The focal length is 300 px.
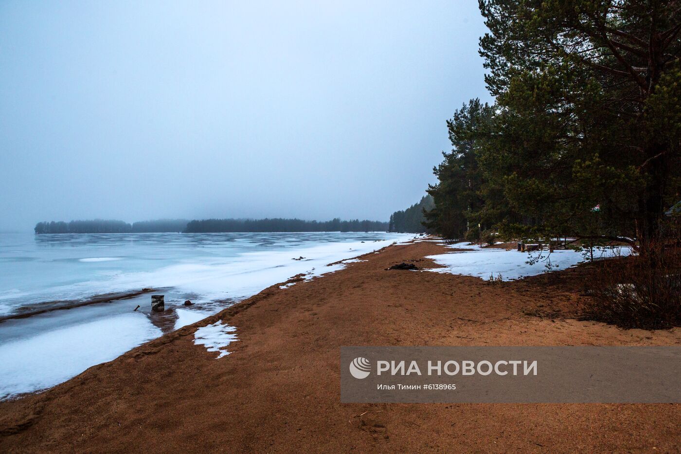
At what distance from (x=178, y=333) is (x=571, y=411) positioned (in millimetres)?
7277

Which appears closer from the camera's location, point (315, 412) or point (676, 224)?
point (315, 412)

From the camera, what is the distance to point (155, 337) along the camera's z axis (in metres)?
7.05

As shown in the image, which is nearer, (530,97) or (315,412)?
(315,412)

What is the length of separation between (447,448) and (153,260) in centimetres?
3134

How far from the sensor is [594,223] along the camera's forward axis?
8.65m

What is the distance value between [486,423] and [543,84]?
7.77 metres

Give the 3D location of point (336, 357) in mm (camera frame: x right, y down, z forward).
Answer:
(-60, 2146, 4871)

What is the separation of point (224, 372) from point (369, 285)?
7062 millimetres

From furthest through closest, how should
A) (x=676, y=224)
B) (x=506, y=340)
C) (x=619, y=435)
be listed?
(x=676, y=224) → (x=506, y=340) → (x=619, y=435)

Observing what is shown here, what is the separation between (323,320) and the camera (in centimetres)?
706

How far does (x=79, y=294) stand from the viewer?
13.0m

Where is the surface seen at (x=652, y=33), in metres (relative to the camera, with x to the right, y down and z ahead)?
(7.62, -4.72, 7.27)

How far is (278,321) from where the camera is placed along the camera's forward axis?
7484mm

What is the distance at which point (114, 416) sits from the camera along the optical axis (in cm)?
368

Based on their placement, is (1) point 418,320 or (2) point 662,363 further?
(1) point 418,320

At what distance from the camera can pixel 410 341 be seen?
5320mm

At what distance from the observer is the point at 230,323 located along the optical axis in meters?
7.61

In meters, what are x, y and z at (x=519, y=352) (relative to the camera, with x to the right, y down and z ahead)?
(2.68, 1.87, 4.45)

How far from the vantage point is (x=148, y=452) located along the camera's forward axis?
2.93m

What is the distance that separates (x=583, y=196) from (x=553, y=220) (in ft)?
3.09

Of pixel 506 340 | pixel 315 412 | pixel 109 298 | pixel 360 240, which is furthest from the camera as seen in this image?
pixel 360 240

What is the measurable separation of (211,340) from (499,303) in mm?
7010
